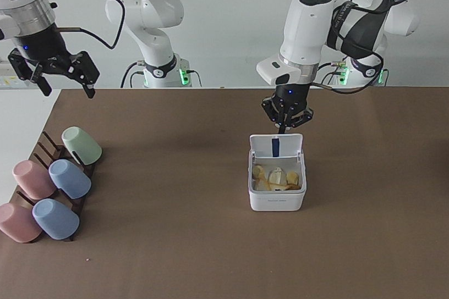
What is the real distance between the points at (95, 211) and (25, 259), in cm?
19.3
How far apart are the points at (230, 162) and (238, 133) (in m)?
0.12
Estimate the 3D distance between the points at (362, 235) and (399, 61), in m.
1.42
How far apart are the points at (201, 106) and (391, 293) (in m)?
0.82
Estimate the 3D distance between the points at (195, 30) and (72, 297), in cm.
136.7
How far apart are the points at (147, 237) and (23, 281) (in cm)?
30.2
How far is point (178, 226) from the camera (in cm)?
92.5
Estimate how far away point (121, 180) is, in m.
1.00
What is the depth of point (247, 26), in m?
1.75
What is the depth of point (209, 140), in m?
1.10
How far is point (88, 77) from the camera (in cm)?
65.3
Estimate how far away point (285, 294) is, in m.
0.83
